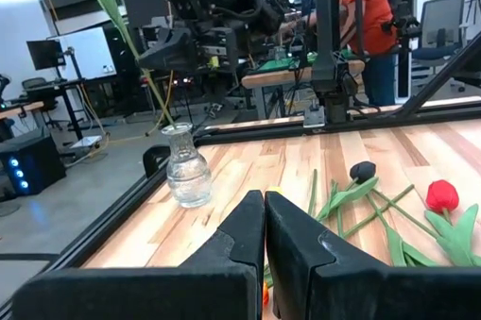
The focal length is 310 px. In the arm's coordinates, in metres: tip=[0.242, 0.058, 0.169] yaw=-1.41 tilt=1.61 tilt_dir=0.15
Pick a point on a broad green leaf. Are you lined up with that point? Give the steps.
Broad green leaf: at (463, 227)
Spot straight below the gripper: below the image
Offset right in the image ≈ 0.210 m
Offset up in the image ≈ 0.186 m
Image right, in the arm's axes = (cos(yaw), sin(yaw)) = (cos(-1.41), sin(-1.41)) = (0.160, -0.987)
Image up, in the arm's axes = (-sin(yaw), cos(yaw)) = (0.987, 0.160)
Move = offset right × image right + offset up × image up = 0.210 × (0.160, -0.987) + 0.186 × (0.987, 0.160) = (0.217, -0.178) m
Target = tip + move = (0.242, 0.058) + (0.217, -0.178) = (0.459, -0.120) m
Distance to move = √(0.217² + (-0.178)²) = 0.281 m
Lined up (within 0.02 m)? 0.281 ≥ 0.02, so no
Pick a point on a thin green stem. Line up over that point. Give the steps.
Thin green stem: at (430, 231)
Spot straight below the gripper: below the image
Offset right in the image ≈ 0.186 m
Offset up in the image ≈ 0.204 m
Image right, in the arm's axes = (cos(yaw), sin(yaw)) = (cos(-1.41), sin(-1.41)) = (0.160, -0.987)
Image up, in the arm's axes = (-sin(yaw), cos(yaw)) = (0.987, 0.160)
Move = offset right × image right + offset up × image up = 0.186 × (0.160, -0.987) + 0.204 × (0.987, 0.160) = (0.231, -0.151) m
Target = tip + move = (0.242, 0.058) + (0.231, -0.151) = (0.473, -0.093) m
Distance to move = √(0.231² + (-0.151)²) = 0.276 m
Lined up before moving (within 0.02 m)? 0.276 ≥ 0.02, so no
